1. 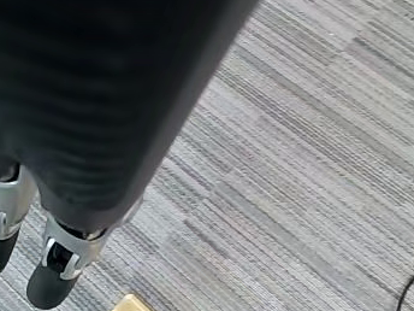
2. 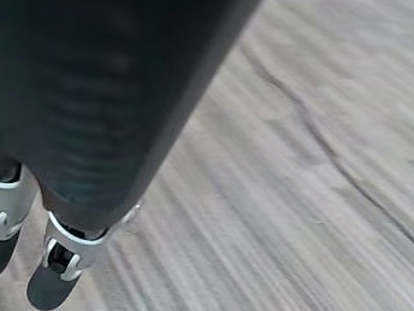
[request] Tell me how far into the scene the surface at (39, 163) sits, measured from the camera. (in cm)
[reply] 5.7 centimeters
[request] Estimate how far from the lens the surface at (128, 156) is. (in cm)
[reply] 6.0 centimeters
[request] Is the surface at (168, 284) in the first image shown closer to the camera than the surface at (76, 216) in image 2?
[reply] No
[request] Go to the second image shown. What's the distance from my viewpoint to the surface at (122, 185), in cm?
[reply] 6.4 centimeters
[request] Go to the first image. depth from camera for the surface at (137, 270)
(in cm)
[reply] 56.0 centimeters
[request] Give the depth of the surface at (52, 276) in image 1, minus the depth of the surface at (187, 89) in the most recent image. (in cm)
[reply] 6.0 centimeters
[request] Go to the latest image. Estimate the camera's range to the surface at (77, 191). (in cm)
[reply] 6.0 centimeters
